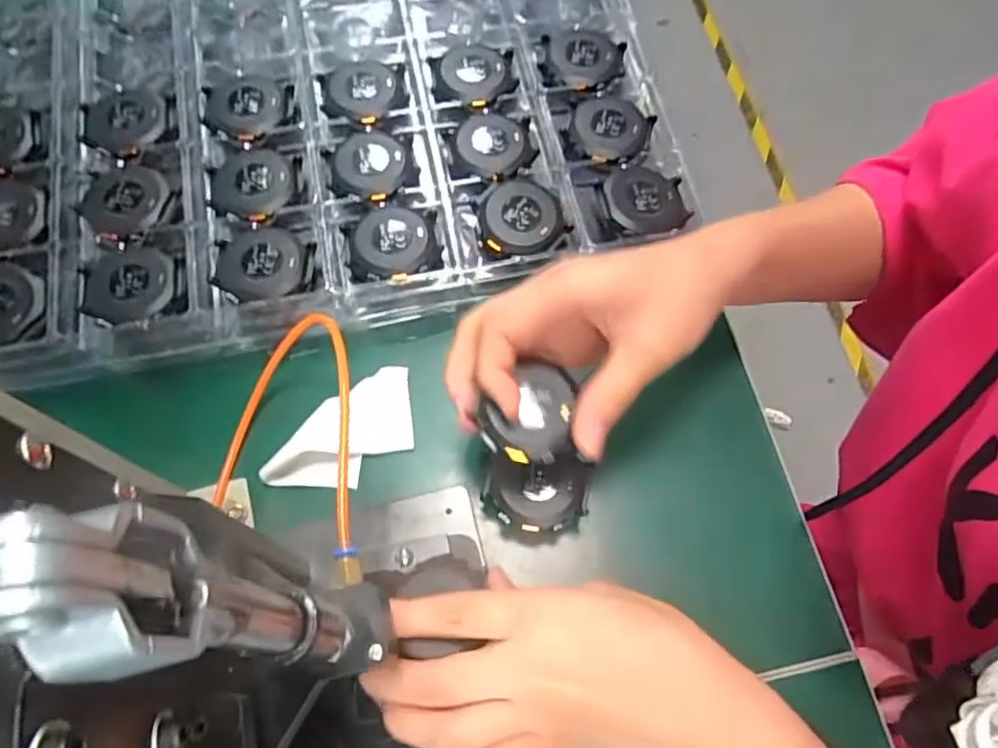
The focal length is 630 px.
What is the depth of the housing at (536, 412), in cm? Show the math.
Edge pixels: (528, 360), (527, 464)
Actual span ≈ 4.8 cm
Apparent span = sqrt((528 - 527)^2 + (464 - 360)^2) = 104 px
Depth = focal length * actual span / apparent span = 630 * 4.8 / 104 = 29.1 cm
